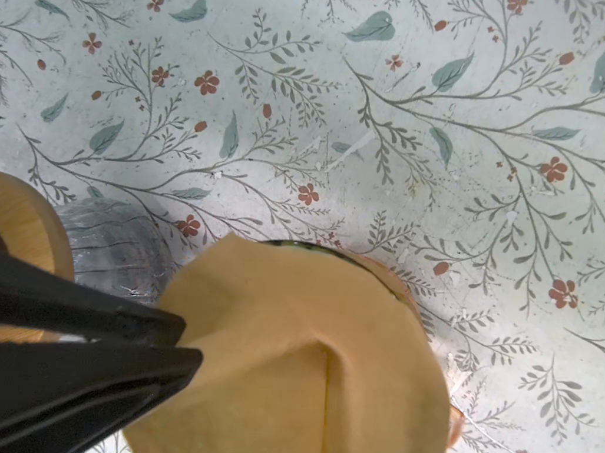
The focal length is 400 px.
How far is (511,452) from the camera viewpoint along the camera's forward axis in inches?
9.08

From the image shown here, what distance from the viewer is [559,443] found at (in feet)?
0.735

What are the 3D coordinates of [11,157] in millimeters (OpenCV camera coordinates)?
(-213, -46, 335)

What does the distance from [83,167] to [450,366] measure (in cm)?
29.4

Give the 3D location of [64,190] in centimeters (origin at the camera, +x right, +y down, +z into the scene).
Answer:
(-17.1, -2.2, 32.3)

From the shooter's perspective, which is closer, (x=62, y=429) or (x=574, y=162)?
(x=62, y=429)

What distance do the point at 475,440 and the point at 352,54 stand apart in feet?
0.845

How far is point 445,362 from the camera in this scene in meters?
0.246

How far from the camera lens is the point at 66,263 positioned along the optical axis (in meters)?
0.200

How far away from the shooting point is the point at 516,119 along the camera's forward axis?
0.821 feet

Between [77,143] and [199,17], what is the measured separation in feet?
0.408

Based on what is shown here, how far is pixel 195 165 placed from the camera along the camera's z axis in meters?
0.300

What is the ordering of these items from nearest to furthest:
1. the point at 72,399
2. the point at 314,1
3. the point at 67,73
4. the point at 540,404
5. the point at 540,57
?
1. the point at 72,399
2. the point at 540,404
3. the point at 540,57
4. the point at 314,1
5. the point at 67,73

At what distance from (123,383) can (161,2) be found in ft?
0.959

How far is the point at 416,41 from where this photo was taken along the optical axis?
10.67 inches

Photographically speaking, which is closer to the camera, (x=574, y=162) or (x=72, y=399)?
(x=72, y=399)

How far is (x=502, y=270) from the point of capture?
9.58 inches

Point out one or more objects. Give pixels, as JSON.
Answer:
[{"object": "filter", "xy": [270, 378]}]
